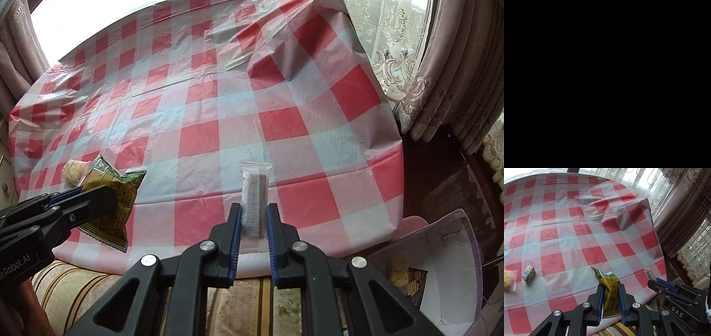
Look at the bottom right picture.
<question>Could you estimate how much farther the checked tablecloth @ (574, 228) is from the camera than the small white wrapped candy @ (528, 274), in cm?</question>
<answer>16 centimetres</answer>
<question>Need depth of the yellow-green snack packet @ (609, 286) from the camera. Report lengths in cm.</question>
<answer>10 centimetres</answer>
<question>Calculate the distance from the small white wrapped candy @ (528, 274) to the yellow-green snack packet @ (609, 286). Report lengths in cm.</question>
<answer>17 centimetres</answer>
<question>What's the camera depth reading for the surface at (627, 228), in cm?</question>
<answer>36 centimetres</answer>
